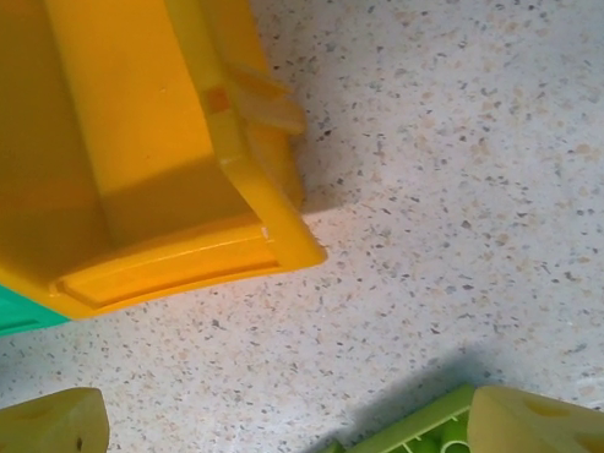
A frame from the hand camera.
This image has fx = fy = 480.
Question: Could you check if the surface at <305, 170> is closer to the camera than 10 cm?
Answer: no

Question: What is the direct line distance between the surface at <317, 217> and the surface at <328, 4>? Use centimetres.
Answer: 8.5 cm

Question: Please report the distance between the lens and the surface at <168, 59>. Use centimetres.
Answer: 21.2 cm

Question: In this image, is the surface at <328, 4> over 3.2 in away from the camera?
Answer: yes

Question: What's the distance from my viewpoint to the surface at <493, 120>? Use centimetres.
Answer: 17.9 cm

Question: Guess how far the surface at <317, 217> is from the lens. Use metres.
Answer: 0.204 m

